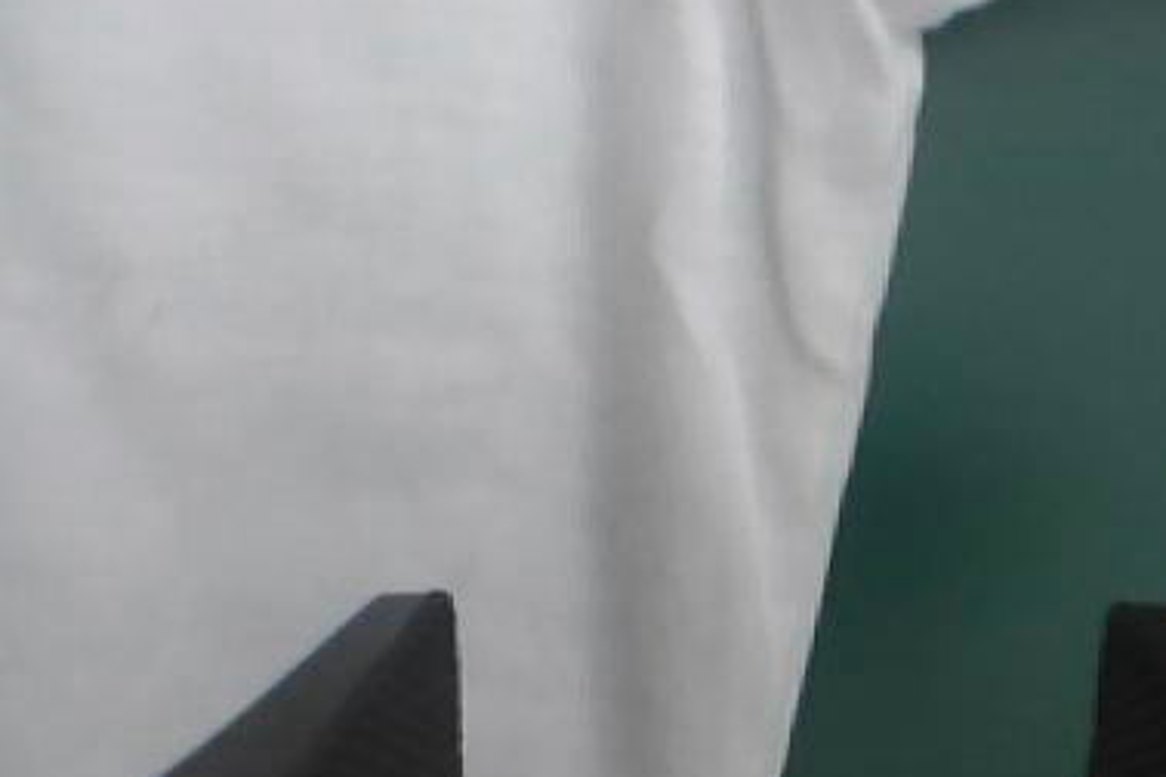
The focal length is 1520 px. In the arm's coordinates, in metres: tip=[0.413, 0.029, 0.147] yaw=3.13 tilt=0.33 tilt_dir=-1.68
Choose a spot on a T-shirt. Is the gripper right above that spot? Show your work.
T-shirt: pixel (242, 103)
Spot straight below the gripper: (753, 546)
Offset right in the picture ≈ -0.063 m
Offset up in the picture ≈ 0.052 m
Picture right, in the arm's axes = (cos(yaw), sin(yaw)) = (cos(3.13), sin(3.13)) = (-1.000, 0.012)
Picture up, in the arm's axes = (-sin(yaw), cos(yaw)) = (-0.012, -1.000)
Move = offset right × picture right + offset up × picture up = -0.063 × (-1.000, 0.012) + 0.052 × (-0.012, -1.000) = (0.062, -0.053) m
Goal = tip + move = (0.413, 0.029) + (0.062, -0.053) = (0.475, -0.024) m
Length of the move = √(0.062² + (-0.053)²) = 0.082 m
Lined up (within 0.02 m)? 0.082 ≥ 0.02, so no
